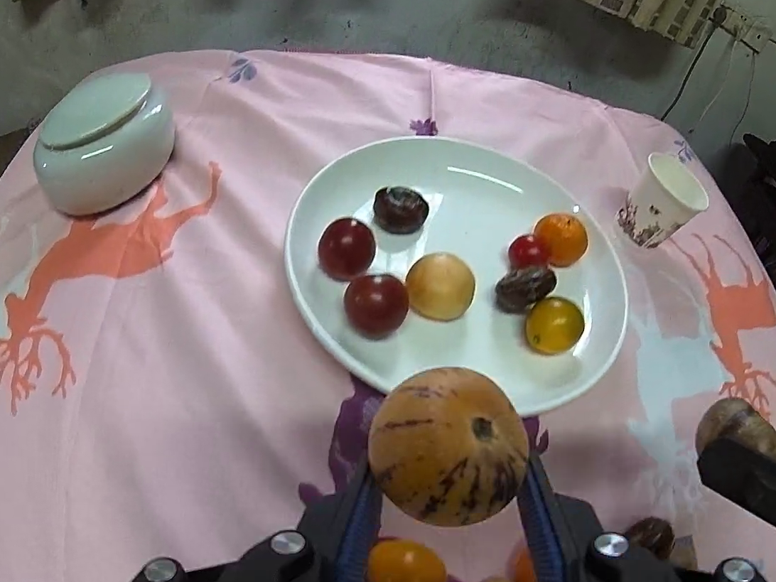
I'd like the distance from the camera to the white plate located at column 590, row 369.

28.5 cm

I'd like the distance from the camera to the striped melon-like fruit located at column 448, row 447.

9.7 cm

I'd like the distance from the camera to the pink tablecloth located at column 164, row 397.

22.6 cm

